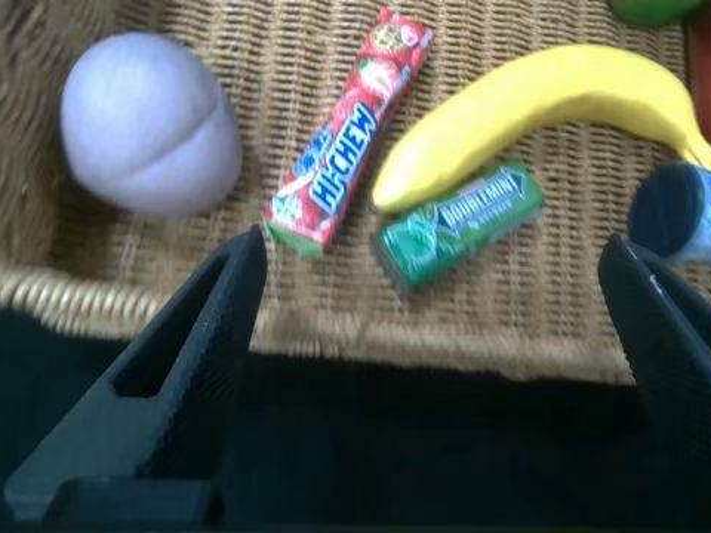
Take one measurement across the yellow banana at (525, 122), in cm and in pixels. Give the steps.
Physical span ≈ 14.3 cm
Edges: (402, 138), (691, 102)
Span in pixels = sqrt((691 - 402)^2 + (138 - 102)^2) = 291 px
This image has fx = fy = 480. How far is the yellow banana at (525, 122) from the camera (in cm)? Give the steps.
Distance from the camera = focal length * physical span / span in pixels = 480 * 14.3 / 291 = 23.6 cm
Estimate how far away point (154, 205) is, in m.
0.177
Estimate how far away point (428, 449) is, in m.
0.214
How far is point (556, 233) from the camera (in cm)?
25.1
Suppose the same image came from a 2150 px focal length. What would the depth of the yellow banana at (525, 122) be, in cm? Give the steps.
Distance from the camera = focal length * physical span / span in pixels = 2150 * 14.3 / 291 = 105.7 cm
